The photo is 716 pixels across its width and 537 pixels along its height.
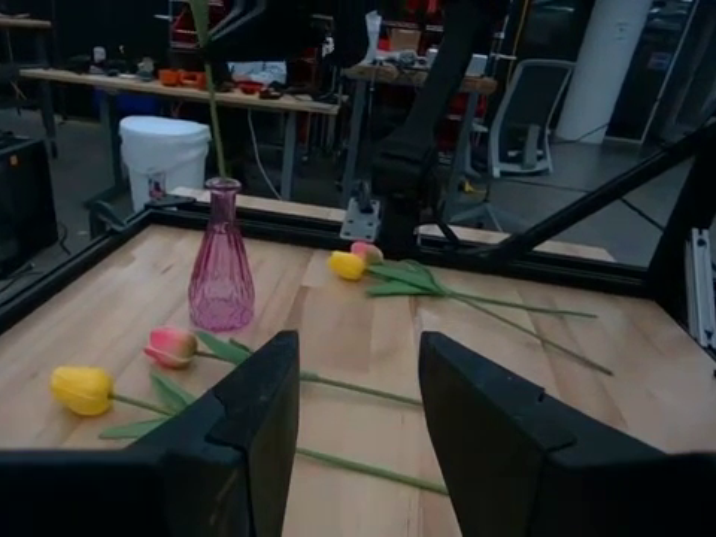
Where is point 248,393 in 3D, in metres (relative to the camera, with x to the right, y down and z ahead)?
(-0.017, 0.019, 0.072)

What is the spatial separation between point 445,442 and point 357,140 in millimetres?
2630

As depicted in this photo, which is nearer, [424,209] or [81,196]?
[424,209]

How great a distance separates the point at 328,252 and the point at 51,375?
38.7 cm

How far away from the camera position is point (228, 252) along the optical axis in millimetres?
464

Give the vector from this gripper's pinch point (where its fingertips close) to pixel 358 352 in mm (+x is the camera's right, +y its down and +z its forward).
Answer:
(-2, 64, 372)

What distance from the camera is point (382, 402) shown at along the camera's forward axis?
1.380ft

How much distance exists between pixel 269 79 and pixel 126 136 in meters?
1.025

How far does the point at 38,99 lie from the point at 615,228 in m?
4.268

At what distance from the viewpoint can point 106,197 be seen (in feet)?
9.645

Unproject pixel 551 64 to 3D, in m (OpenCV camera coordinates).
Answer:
(1.088, -1.152, 2.813)

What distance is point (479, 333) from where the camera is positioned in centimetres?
54.7

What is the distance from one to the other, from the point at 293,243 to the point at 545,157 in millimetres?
2828

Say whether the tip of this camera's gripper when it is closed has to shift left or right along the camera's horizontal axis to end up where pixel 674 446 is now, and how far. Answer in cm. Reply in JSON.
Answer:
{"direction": "right", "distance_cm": 26.5}

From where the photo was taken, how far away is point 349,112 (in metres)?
2.923

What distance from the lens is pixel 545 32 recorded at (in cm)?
443.3

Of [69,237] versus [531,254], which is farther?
[69,237]

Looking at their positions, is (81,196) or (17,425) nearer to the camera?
(17,425)

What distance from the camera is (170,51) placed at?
10.224 ft

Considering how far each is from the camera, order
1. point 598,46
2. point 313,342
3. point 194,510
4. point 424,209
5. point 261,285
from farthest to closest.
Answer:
point 598,46 > point 424,209 > point 261,285 > point 313,342 > point 194,510

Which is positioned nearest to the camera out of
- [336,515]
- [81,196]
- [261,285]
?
[336,515]

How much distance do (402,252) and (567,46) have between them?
468.7 cm

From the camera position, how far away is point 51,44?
336.1 cm

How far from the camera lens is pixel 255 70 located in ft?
9.745

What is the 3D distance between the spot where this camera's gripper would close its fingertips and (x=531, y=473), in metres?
0.051

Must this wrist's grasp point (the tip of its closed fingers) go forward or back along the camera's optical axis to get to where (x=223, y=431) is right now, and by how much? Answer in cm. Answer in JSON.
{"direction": "back", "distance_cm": 4.9}

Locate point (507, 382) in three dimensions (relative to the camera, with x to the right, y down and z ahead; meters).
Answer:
(0.024, 0.019, 0.080)
